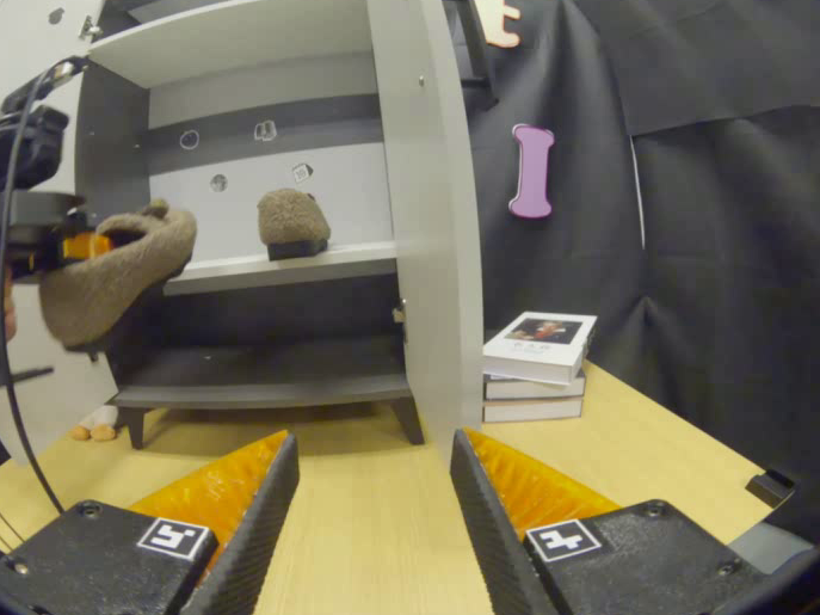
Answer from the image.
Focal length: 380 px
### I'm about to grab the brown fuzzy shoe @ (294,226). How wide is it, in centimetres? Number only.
7.6

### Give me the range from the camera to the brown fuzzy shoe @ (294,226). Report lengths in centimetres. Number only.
40.4

